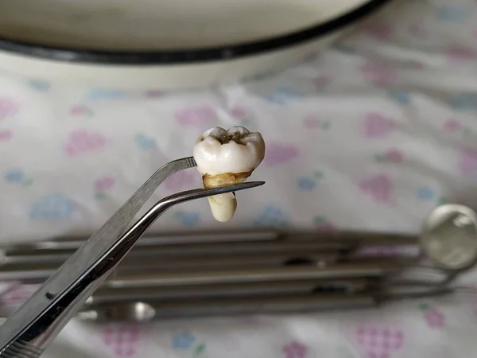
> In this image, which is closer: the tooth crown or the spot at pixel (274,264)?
the tooth crown
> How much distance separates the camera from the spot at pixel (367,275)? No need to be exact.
~17 cm
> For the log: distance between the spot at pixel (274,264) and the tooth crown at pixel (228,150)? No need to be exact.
~6 cm
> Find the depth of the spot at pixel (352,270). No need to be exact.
~17 cm
